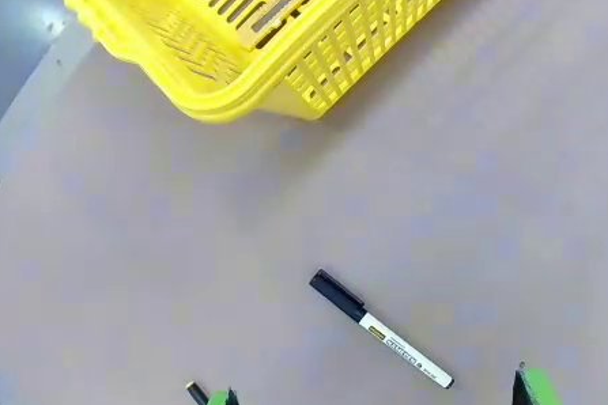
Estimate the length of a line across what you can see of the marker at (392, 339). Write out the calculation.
Real size ≈ 14.0 cm
Opposite edges: (314, 275), (450, 386)
Apparent size = sqrt((450 - 314)^2 + (386 - 275)^2) = 176 px
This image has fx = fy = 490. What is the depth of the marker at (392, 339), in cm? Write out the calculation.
Depth = focal length * real size / apparent size = 490 * 14.0 / 176 = 39.0 cm
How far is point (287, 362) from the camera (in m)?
0.404
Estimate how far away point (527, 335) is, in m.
0.371
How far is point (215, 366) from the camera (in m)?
0.415
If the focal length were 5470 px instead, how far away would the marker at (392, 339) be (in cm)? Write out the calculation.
Depth = focal length * real size / apparent size = 5470 * 14.0 / 176 = 435.1 cm
